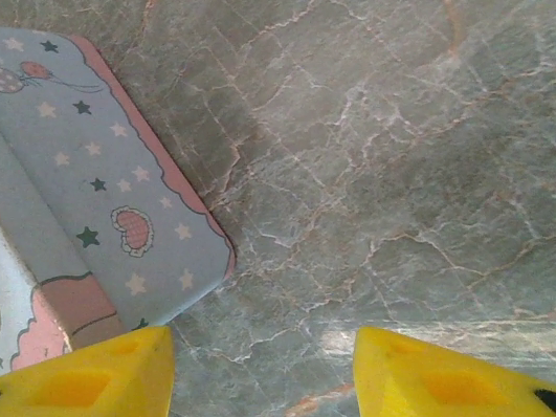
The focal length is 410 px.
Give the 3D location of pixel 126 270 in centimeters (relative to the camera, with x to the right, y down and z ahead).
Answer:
(-4.5, 1.8, 11.9)

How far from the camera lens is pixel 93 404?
0.06 meters

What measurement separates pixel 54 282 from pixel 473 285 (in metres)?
0.12

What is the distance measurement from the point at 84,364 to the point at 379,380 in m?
0.05

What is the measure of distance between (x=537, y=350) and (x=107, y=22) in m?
0.19

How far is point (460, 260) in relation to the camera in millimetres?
123

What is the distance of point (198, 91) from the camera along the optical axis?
0.15 m

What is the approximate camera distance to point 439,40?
0.361ft

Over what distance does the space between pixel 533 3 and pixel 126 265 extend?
12.8 centimetres

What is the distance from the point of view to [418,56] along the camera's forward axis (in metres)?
0.11

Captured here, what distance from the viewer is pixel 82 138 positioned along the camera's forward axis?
133mm

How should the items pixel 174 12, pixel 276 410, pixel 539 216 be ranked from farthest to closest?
1. pixel 276 410
2. pixel 174 12
3. pixel 539 216

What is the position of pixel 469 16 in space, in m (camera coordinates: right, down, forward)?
(0.050, -0.050, 0.105)

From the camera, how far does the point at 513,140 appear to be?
10.9cm

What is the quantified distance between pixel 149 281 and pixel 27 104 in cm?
6.8

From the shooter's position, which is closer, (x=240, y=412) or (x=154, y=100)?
(x=154, y=100)

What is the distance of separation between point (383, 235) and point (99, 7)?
0.470ft

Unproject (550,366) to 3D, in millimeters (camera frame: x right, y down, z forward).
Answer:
(77, 45, 120)

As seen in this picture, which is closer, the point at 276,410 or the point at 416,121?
the point at 416,121

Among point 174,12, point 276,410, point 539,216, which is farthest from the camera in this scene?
point 276,410

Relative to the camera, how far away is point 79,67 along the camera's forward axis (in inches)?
5.91

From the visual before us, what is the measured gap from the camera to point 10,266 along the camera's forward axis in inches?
3.94
